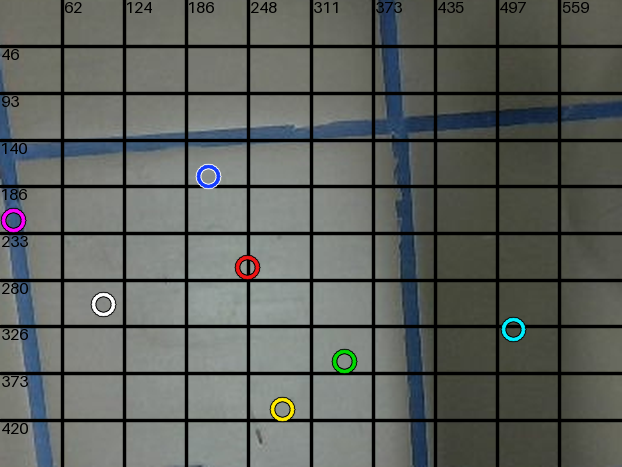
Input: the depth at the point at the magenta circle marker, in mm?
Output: 506
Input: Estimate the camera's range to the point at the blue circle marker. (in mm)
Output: 493
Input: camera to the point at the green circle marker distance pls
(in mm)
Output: 509
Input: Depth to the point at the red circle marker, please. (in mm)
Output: 502
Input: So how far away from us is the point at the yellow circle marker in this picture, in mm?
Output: 517
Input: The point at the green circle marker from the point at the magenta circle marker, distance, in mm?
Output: 224
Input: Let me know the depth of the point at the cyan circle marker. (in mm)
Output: 497
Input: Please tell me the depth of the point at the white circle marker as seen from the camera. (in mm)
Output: 512
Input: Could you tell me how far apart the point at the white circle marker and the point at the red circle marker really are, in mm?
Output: 94
